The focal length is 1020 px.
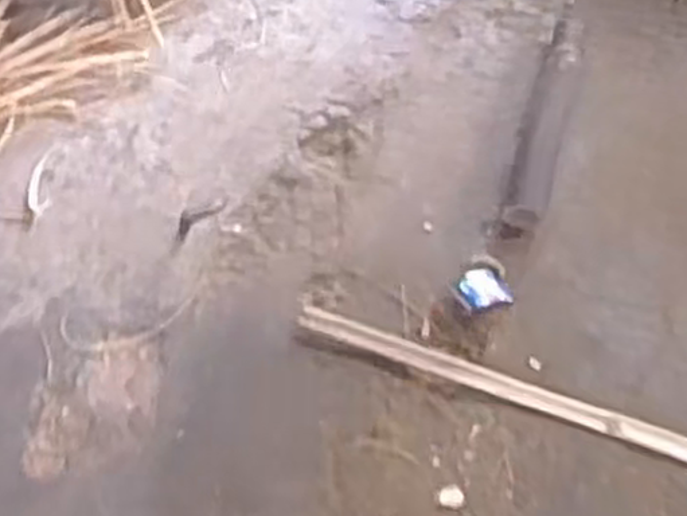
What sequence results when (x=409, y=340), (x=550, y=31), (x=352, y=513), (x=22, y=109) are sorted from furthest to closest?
1. (x=550, y=31)
2. (x=22, y=109)
3. (x=409, y=340)
4. (x=352, y=513)

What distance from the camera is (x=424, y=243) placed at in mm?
1670

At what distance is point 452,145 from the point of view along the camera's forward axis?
1778 millimetres

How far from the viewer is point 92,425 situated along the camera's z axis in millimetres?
1459

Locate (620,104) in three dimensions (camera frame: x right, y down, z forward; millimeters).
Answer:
(486, -271, 1818)

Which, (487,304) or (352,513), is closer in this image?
(352,513)

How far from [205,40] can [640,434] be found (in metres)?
1.037

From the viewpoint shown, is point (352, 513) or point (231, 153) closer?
point (352, 513)

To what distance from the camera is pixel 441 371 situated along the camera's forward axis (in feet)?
5.114

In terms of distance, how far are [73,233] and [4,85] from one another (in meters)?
0.321

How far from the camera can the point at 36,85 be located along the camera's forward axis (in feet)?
5.860

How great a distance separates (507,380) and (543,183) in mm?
348

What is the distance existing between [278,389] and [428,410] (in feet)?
0.727

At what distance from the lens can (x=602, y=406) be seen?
5.152 ft

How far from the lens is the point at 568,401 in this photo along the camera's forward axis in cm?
153.0

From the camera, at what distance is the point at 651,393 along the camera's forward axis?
1.581 meters

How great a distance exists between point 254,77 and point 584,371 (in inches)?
30.94

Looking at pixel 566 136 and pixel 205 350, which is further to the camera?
pixel 566 136

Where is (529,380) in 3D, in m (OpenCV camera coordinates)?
(0.279, 0.185, 1.565)

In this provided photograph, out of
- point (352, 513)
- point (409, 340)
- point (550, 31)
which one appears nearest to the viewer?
point (352, 513)

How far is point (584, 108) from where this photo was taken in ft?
6.083

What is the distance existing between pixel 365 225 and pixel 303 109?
0.906 ft

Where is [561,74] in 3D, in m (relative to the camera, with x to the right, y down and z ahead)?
(0.389, -0.328, 1.843)
